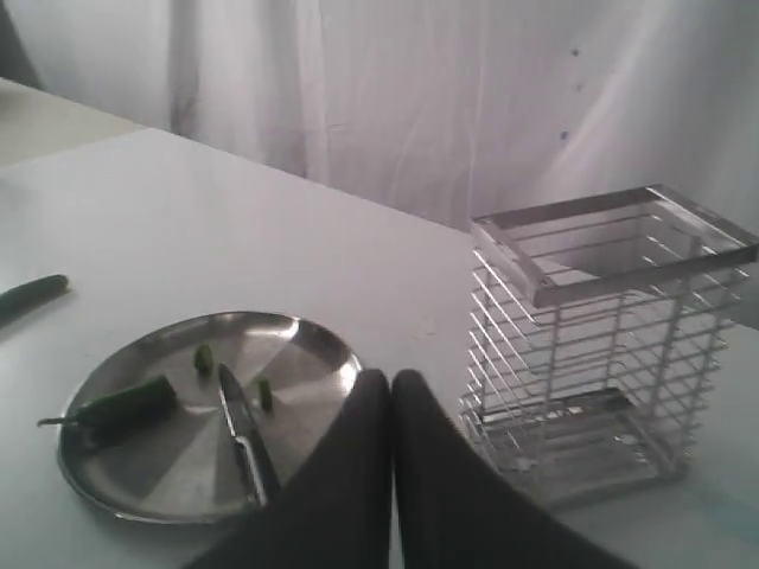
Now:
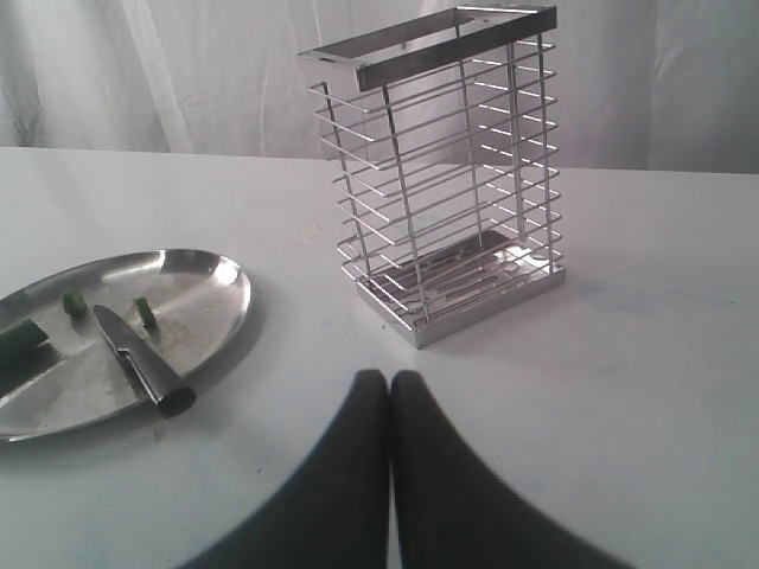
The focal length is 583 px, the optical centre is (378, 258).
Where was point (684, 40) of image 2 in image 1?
out of view
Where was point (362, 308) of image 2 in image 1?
hidden
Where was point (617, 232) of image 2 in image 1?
[755, 428]
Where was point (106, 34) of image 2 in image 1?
[274, 49]
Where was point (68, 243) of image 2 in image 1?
[204, 272]
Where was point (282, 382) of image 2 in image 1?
hidden
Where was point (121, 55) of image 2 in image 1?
[283, 71]
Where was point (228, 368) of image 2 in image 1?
hidden
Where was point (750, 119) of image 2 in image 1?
out of view
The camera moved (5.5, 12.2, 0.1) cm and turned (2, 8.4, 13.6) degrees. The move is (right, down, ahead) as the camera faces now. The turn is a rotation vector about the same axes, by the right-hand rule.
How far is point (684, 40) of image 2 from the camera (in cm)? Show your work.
Same point in image 1: out of view, so can't triangulate
Depth by eye ≈ 65.1 cm
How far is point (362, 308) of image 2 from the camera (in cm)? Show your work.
Same point in image 1: hidden, so can't triangulate
Depth by eye ≈ 50.1 cm
